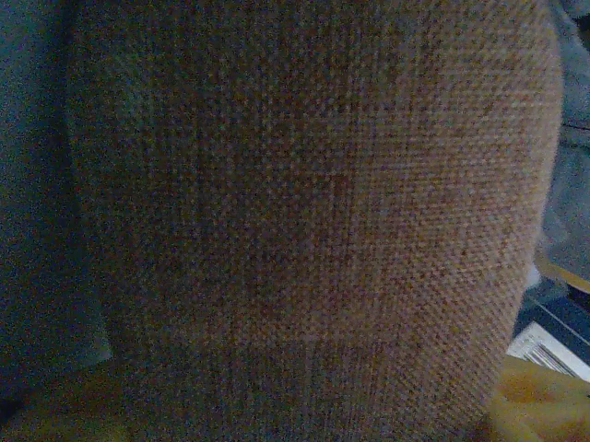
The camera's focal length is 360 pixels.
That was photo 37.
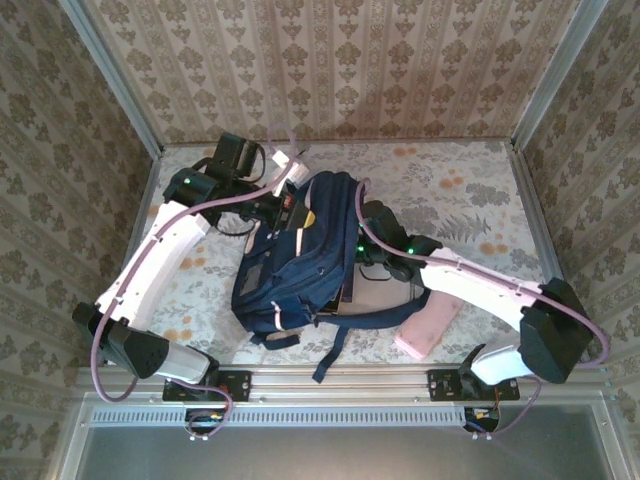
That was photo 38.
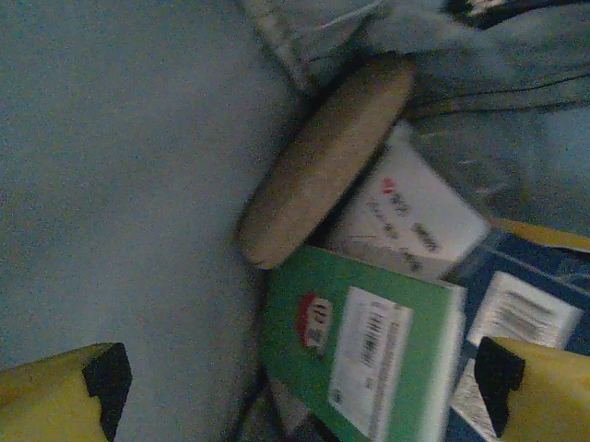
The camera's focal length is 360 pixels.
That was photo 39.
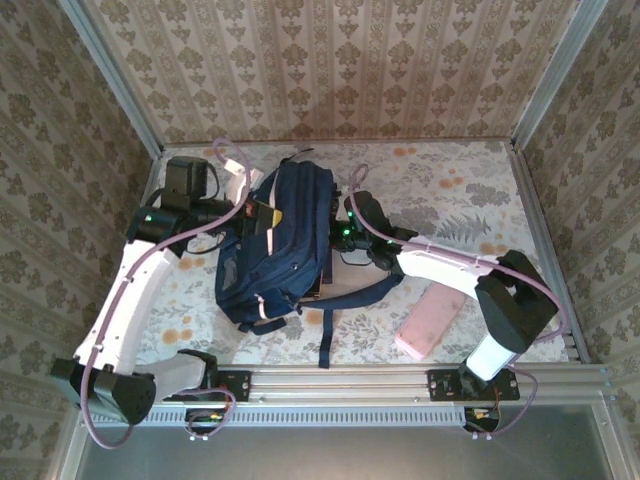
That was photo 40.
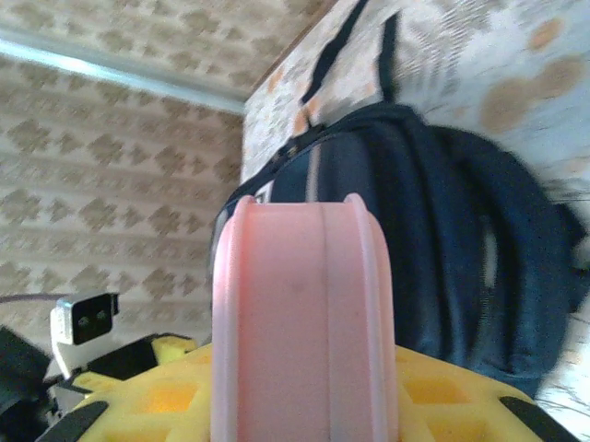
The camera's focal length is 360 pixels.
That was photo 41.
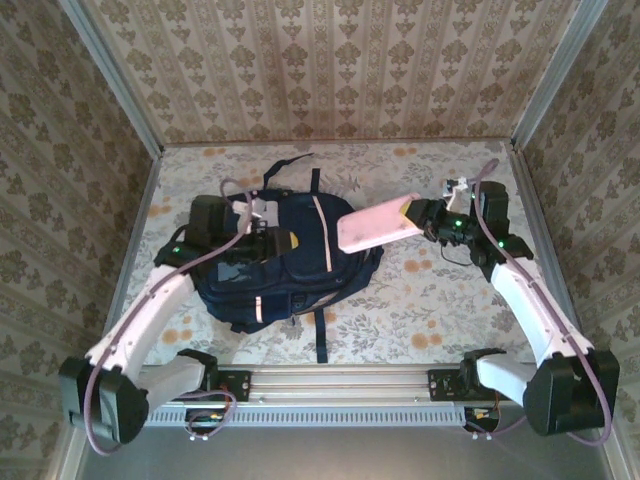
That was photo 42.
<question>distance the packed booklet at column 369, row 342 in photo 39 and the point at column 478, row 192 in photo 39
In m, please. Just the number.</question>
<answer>0.08</answer>
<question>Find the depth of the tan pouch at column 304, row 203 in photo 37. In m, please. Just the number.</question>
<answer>0.05</answer>
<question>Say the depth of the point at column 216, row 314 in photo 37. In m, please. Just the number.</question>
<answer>0.05</answer>
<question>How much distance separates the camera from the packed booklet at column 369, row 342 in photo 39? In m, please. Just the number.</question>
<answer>0.16</answer>
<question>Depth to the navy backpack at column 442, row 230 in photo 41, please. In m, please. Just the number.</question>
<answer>0.25</answer>
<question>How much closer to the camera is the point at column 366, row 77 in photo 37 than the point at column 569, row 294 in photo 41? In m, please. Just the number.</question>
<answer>0.18</answer>
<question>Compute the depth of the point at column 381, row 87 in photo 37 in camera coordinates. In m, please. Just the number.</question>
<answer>0.05</answer>
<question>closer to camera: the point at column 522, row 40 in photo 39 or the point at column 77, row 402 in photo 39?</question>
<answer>point at column 77, row 402 in photo 39</answer>
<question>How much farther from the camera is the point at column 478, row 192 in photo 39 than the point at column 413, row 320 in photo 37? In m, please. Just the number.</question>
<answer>0.10</answer>
